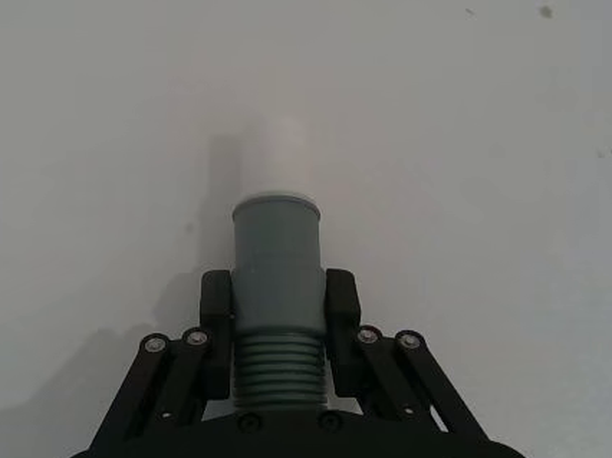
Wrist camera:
the point at (364, 210) to the point at (253, 428) dist (millimeters): 93
camera depth of the point at (188, 45) (millimeters): 210
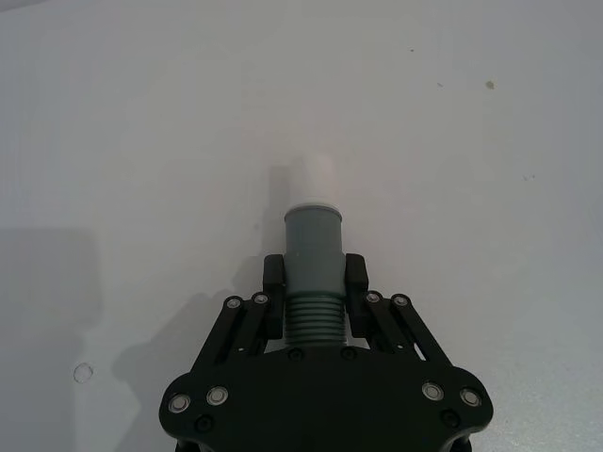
the point at (491, 232) to the point at (241, 197) dist (millimeters): 133
camera depth of the point at (491, 232) (millimeters): 193
